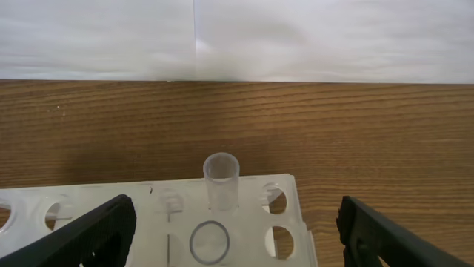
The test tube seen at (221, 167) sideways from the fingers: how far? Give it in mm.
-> 11 mm to the left
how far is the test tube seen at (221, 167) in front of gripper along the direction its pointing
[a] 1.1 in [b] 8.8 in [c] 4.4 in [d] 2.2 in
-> d
